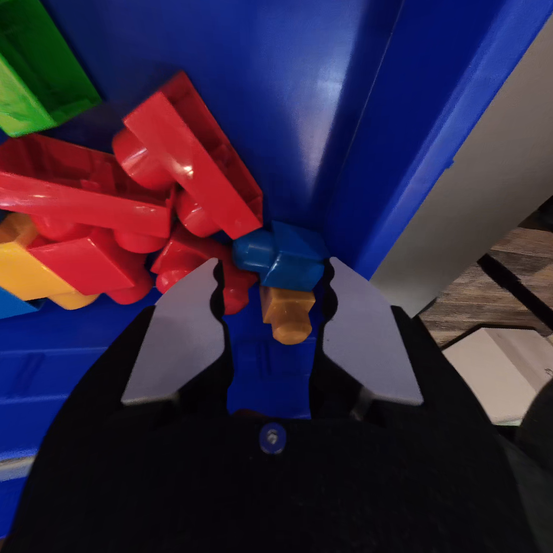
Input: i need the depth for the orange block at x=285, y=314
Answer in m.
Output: roughly 0.152 m
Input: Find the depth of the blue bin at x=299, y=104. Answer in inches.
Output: roughly 4.3 in
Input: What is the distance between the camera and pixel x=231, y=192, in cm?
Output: roughly 9.9 cm
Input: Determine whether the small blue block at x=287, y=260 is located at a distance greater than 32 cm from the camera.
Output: no
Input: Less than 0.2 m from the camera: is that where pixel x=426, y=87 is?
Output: yes
